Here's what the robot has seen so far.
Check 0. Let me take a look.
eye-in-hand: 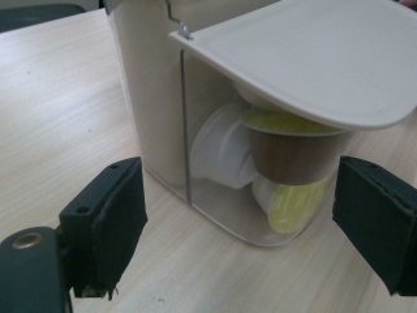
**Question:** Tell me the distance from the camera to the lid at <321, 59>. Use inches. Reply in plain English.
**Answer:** The distance from the camera to the lid at <321, 59> is 5.1 inches.

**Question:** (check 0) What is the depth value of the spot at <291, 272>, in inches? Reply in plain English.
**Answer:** The range from the camera to the spot at <291, 272> is 6.9 inches.

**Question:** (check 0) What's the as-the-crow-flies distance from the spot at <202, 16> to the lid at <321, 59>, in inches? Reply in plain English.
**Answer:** From the spot at <202, 16> to the lid at <321, 59> it is 2.3 inches.

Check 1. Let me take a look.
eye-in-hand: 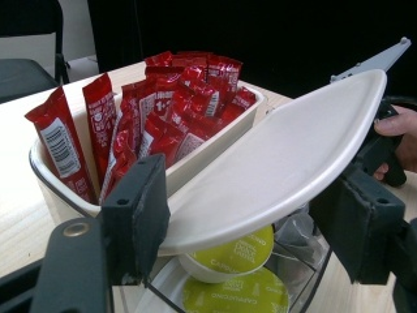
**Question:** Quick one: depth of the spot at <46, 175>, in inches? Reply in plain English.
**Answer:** From the lens, the spot at <46, 175> is about 5.0 inches away.

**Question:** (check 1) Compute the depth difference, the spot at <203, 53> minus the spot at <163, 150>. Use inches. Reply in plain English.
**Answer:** The additional distance from the camera to the spot at <203, 53>, beyond the spot at <163, 150>, is 2.7 inches.

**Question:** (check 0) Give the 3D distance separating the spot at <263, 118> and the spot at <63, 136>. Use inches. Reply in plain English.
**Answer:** From the spot at <263, 118> to the spot at <63, 136> it is 7.7 inches.

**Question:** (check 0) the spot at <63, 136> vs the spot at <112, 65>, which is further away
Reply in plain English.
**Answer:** For the spot at <63, 136> versus the spot at <112, 65>, the deeper object is the spot at <112, 65>.

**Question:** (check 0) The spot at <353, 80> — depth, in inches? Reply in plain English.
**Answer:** The camera sees the spot at <353, 80> at a depth of 4.8 inches.

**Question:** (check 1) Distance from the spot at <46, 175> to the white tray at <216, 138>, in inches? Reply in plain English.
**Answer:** A straight line from the white tray at <216, 138> to the spot at <46, 175> would be 3.5 inches long.

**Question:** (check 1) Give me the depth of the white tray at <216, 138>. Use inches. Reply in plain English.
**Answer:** The white tray at <216, 138> lies at roughly 6.6 inches from the camera.

